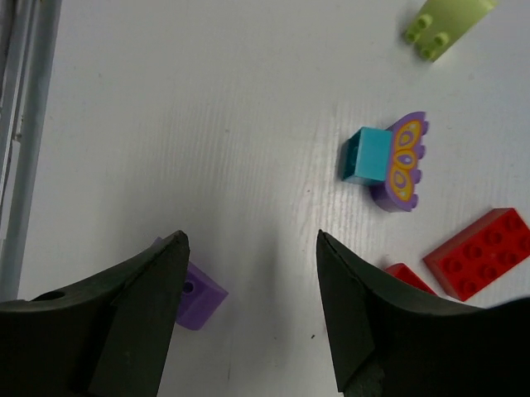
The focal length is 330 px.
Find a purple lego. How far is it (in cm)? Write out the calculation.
Pixel: (394, 194)
Opposite edges: (391, 210), (405, 116)
Apparent size = √((405 - 391)² + (210 - 116)²) = 95 px
True size ≈ 6.0 cm
Distance from the camera = focal length · true size / apparent size = 330 · 6.0 / 95 = 20.8 cm
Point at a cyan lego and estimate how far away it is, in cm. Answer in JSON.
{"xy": [368, 146], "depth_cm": 19.9}
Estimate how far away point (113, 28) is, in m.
0.237
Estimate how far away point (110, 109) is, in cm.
23.4
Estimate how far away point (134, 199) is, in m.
0.231
